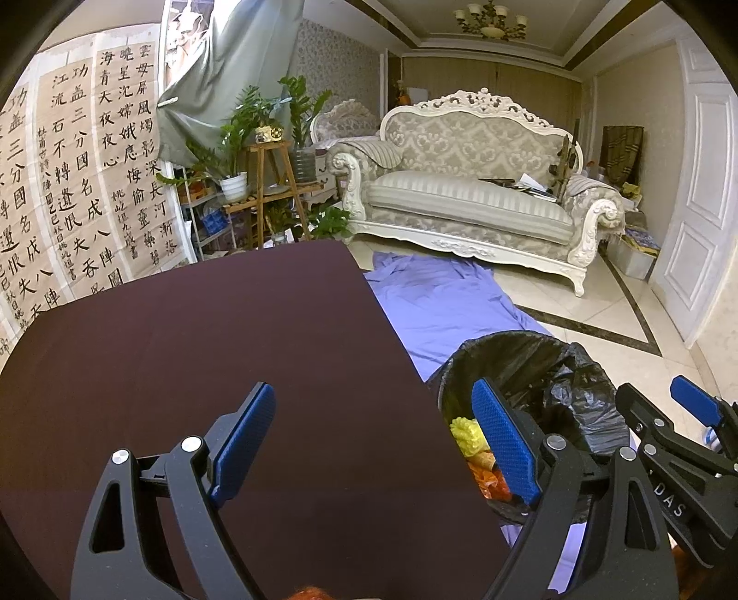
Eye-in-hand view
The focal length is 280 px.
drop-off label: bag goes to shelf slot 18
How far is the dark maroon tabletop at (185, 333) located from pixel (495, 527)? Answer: 34.1 cm
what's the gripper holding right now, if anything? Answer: nothing, jaws are empty
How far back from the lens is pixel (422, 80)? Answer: 378.0 cm
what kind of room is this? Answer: a living room
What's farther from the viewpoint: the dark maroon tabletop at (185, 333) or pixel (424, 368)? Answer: Pixel (424, 368)
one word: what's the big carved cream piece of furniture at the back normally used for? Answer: sitting
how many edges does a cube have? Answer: 12 edges
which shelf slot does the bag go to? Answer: slot 18
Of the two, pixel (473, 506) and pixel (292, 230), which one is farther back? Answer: Pixel (292, 230)
